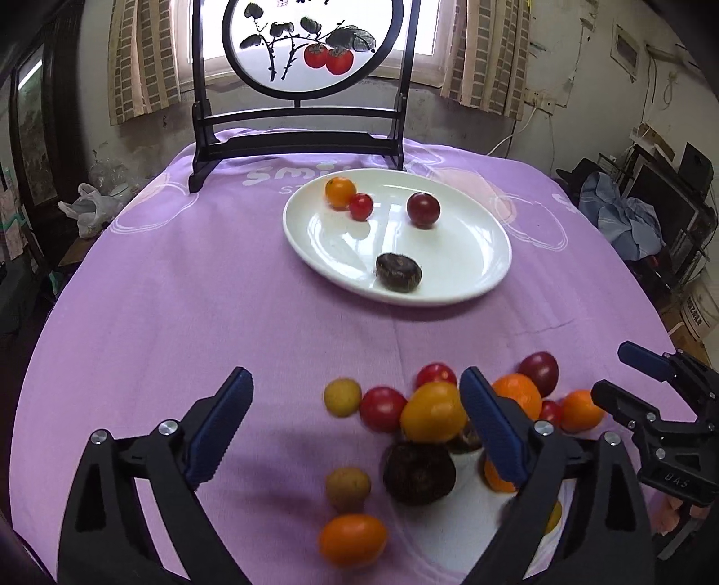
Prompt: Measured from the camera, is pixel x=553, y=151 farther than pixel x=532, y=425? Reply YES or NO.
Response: YES

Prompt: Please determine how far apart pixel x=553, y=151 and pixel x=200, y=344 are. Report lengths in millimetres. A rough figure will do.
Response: 1511 mm

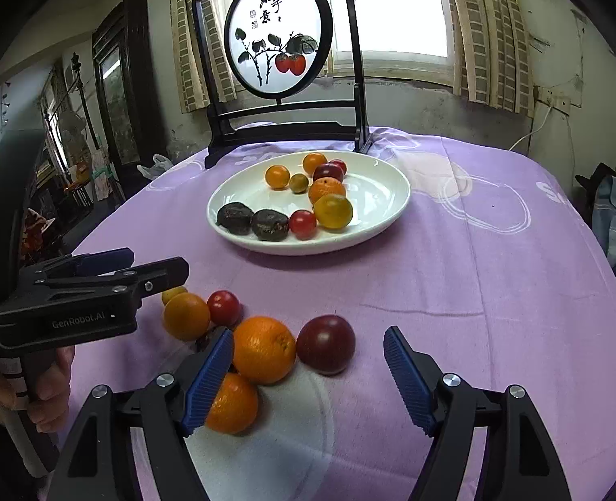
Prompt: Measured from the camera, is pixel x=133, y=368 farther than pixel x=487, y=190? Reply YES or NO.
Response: NO

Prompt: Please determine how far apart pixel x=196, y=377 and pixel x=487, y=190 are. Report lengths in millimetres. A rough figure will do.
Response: 412 mm

